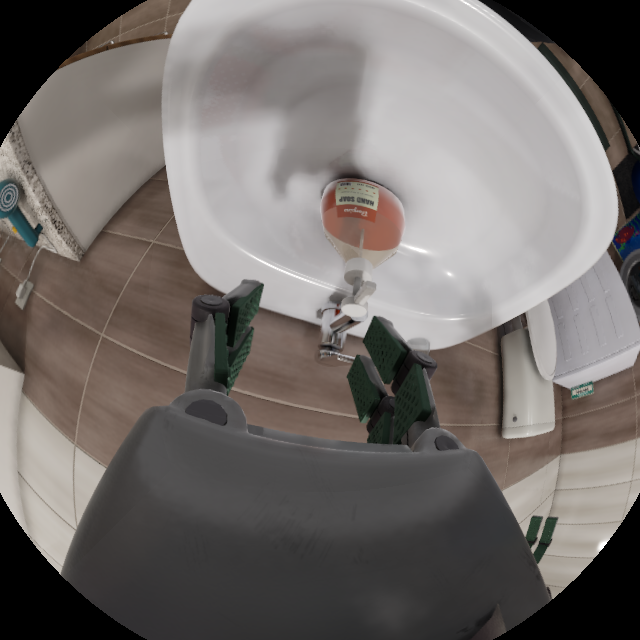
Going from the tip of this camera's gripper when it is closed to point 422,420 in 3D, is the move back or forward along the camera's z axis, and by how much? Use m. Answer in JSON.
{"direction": "back", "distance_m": 0.069}

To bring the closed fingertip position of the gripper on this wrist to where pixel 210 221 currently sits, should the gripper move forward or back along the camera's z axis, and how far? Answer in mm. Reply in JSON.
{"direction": "forward", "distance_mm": 111}

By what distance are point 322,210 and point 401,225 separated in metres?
0.104

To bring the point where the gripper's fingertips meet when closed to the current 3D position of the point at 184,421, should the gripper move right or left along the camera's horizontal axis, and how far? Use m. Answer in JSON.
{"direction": "left", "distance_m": 0.016}

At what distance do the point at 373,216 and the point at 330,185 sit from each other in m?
0.088

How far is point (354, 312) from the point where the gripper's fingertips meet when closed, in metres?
0.093

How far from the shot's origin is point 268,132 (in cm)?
19.5

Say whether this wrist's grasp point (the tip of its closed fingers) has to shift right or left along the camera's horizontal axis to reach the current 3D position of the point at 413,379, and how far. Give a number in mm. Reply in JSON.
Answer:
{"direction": "right", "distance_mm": 44}

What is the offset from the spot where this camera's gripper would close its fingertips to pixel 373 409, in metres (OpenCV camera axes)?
(0.035, 0.034, -0.018)

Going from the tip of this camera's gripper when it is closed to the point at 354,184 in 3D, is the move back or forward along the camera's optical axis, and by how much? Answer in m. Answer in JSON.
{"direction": "forward", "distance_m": 0.118}

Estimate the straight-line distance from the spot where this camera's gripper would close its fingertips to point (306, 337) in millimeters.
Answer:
299

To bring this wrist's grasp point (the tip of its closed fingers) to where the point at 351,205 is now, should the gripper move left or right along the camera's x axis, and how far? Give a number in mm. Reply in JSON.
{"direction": "right", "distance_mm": 43}

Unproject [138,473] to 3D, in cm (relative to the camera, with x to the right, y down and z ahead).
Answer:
(-2.5, 2.1, 1.7)

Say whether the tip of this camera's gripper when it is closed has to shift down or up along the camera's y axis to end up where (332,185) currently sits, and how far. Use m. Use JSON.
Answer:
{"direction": "up", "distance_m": 0.198}

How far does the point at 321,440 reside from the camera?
4.2 centimetres

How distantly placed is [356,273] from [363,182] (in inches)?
5.56

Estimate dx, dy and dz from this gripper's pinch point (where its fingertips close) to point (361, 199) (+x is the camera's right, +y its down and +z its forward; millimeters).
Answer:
(56, -160, 105)

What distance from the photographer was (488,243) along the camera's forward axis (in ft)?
0.883

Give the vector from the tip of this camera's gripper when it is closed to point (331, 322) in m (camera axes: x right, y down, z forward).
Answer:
(0.024, -0.011, 0.208)

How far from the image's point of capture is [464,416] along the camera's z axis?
46.4 cm
